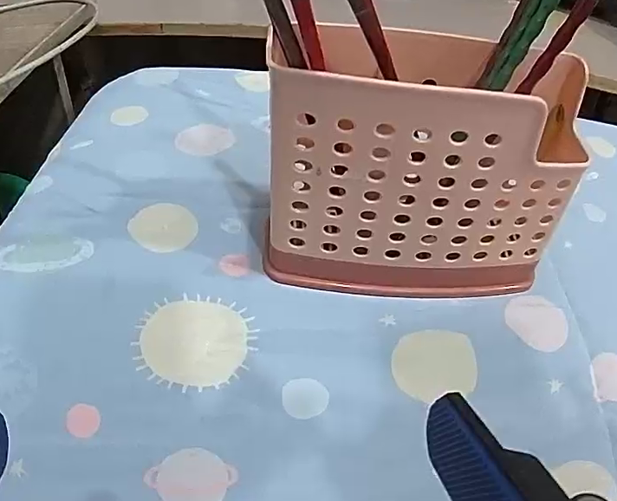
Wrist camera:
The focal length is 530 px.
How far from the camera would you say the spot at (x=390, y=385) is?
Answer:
28.6 centimetres from the camera.
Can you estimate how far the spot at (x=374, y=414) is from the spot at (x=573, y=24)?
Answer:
That's roughly 22.3 centimetres.
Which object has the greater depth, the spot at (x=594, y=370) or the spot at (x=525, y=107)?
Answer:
The spot at (x=594, y=370) is further away.
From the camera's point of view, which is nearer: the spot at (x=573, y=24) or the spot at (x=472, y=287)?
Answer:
The nearer one is the spot at (x=573, y=24).
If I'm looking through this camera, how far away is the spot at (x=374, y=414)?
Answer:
The depth is 27.3 centimetres.
